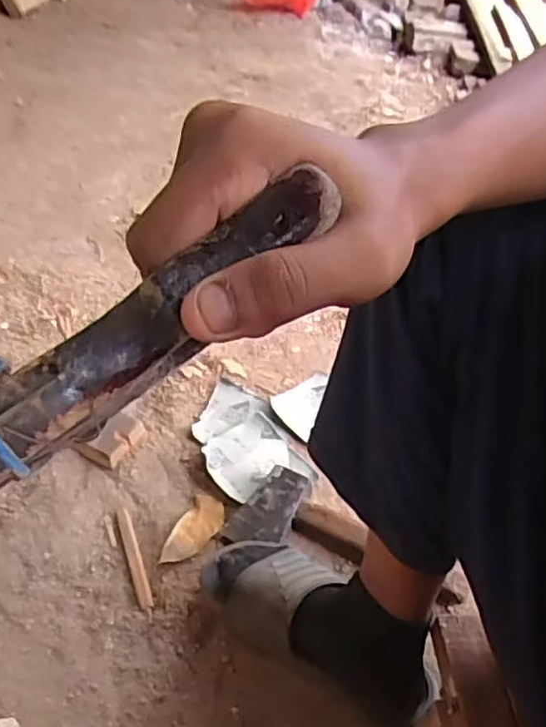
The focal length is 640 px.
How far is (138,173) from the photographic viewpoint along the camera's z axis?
1291 mm

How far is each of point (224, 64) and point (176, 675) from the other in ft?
5.214

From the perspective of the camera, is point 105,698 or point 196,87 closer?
point 105,698

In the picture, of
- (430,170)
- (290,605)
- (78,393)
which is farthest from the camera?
(290,605)

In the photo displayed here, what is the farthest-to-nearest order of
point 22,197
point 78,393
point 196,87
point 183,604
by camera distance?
point 196,87, point 22,197, point 183,604, point 78,393

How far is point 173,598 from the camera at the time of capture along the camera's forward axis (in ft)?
2.201

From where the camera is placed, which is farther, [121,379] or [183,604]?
[183,604]

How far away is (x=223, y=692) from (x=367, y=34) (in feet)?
5.898

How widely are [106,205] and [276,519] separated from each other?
0.753 m

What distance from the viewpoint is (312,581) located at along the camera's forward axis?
597mm

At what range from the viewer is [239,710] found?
57.7cm

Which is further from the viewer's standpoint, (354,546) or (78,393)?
(354,546)

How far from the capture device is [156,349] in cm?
18.4

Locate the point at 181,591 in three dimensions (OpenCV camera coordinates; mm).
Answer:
(-102, 255, 677)

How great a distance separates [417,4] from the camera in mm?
1840

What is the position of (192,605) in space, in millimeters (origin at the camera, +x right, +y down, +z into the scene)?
(-89, 269, 669)

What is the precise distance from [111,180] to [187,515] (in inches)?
29.79

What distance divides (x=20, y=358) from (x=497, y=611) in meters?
0.759

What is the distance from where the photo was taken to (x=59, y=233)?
1.175 m

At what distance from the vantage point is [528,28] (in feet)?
5.784

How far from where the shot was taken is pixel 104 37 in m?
1.739

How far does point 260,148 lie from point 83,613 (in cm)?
61.3

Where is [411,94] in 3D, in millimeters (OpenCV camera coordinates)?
(314, -589, 1539)
